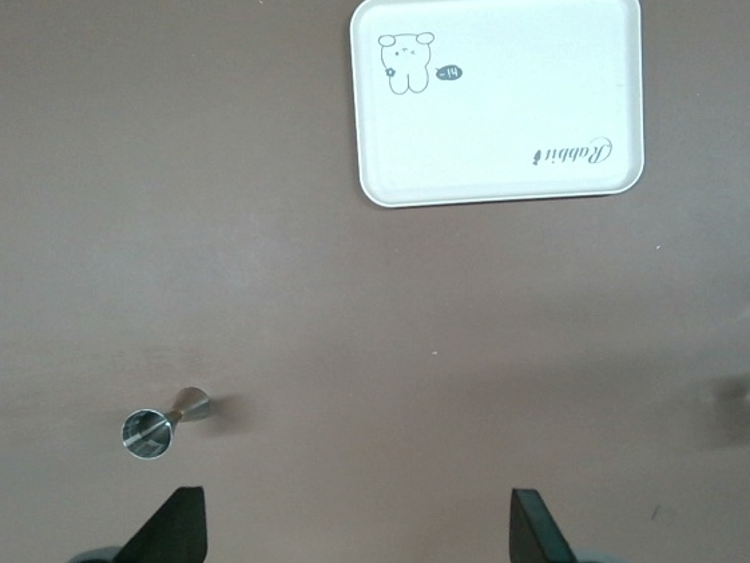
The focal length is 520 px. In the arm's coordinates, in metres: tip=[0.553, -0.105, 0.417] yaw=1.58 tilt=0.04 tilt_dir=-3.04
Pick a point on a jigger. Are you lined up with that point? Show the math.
Jigger: at (150, 428)
Where the gripper would land: (383, 360)
Offset right in the image ≈ -0.220 m
Offset up in the image ≈ -0.050 m
Image right, in the arm's axes = (cos(yaw), sin(yaw)) = (cos(1.58), sin(1.58)) = (-0.009, 1.000)
Image up, in the arm's axes = (-sin(yaw), cos(yaw)) = (-1.000, -0.009)
Move = offset right × image right + offset up × image up = -0.220 × (-0.009, 1.000) + (-0.050) × (-1.000, -0.009) = (0.052, -0.220) m
Target = tip + move = (0.553, -0.105) + (0.052, -0.220) = (0.605, -0.325) m
Distance to move = √(0.052² + (-0.220)²) = 0.226 m
Lined up (within 0.02 m)? 0.226 ≥ 0.02, so no
